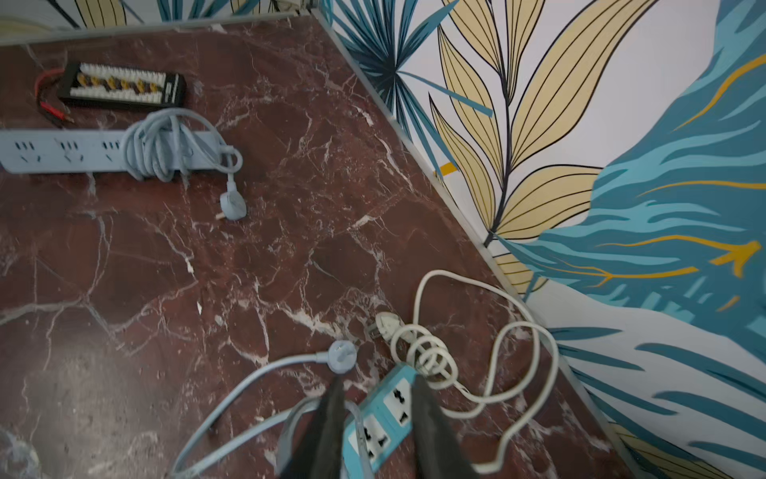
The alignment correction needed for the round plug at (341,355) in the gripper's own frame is 4.6 cm left and 18.5 cm down.
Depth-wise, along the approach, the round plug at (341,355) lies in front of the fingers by 17.3 cm.
